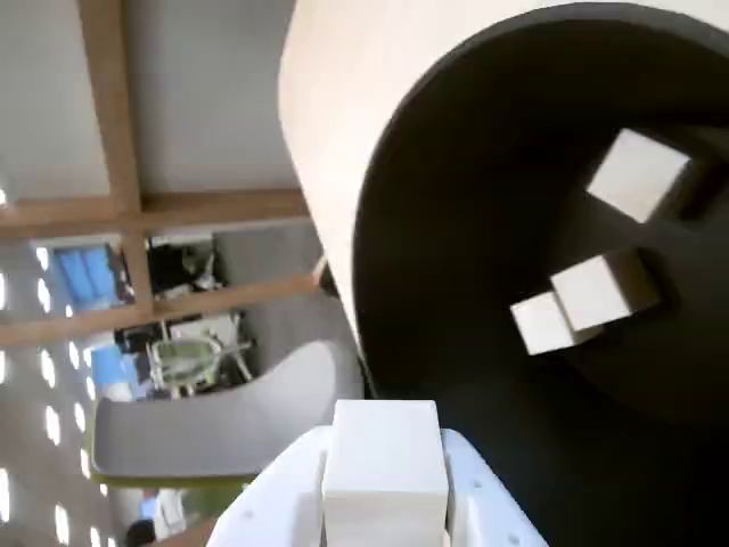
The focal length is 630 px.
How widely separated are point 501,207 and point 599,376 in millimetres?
80

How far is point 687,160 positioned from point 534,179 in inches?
2.66

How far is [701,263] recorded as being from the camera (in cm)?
19.2

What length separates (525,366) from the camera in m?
0.260

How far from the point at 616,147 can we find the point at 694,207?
34 millimetres

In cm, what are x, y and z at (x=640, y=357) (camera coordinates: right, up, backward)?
(8.8, -3.3, -22.2)

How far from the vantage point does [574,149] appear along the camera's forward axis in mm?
209

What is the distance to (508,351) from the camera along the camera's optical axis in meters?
0.261

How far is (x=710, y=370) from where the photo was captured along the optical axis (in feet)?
0.635

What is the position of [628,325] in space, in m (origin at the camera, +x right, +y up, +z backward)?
(0.083, -0.021, -0.226)

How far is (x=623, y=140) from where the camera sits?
191 mm

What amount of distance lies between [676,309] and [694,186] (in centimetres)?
4.9

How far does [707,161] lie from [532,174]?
0.070m

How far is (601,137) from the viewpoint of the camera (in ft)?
0.649

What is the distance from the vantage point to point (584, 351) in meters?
0.248

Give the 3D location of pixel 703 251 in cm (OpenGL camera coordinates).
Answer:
(9.9, 0.6, -19.1)

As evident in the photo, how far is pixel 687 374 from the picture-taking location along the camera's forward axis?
0.668 ft

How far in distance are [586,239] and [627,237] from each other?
0.86 inches
